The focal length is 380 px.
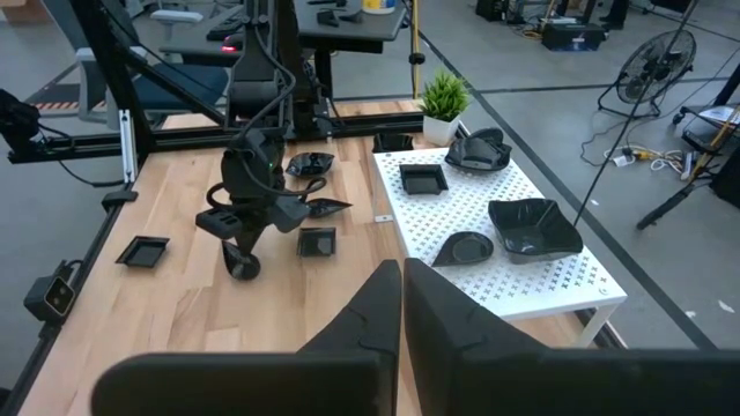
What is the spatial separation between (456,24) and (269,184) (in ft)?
16.555

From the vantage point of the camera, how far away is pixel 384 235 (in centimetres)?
65.9

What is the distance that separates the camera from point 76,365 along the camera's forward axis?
0.474m

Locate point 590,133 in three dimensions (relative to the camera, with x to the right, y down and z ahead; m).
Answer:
(1.632, -0.561, 2.727)

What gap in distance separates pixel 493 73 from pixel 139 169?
3.430 metres

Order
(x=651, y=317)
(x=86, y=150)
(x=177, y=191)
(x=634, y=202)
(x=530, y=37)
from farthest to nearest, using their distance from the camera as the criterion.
(x=530, y=37) → (x=634, y=202) → (x=651, y=317) → (x=86, y=150) → (x=177, y=191)

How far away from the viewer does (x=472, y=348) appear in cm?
5.9

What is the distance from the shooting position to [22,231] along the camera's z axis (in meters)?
0.747

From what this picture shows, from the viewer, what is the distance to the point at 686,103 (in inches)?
122.11

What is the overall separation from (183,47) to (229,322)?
1.033 metres

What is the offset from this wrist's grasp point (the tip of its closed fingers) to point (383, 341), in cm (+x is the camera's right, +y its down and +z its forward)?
(-0.8, 0.3, -4.9)

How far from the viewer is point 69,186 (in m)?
0.839

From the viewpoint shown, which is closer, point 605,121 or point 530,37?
point 605,121

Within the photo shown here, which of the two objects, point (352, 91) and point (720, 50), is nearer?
point (352, 91)

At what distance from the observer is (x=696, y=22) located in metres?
4.423

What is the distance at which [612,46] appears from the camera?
4.188 metres

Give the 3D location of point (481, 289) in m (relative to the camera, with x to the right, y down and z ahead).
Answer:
(0.123, 0.086, 0.405)

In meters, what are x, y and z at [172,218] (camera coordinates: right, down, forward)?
(-0.356, 0.016, 0.683)

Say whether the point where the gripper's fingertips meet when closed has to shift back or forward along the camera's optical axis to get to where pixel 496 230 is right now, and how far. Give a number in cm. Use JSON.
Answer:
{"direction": "forward", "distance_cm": 33.3}

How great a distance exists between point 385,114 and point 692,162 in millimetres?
2622

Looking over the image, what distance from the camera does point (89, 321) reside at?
522mm

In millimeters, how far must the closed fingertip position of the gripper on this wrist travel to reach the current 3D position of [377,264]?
504

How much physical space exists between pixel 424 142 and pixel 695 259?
183.3cm

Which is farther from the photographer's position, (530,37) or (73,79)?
(530,37)

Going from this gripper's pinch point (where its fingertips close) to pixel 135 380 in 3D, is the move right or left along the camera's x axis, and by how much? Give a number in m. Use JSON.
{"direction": "left", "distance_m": 0.032}

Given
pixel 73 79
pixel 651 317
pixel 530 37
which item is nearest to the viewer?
pixel 651 317

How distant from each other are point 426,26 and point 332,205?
4.712m
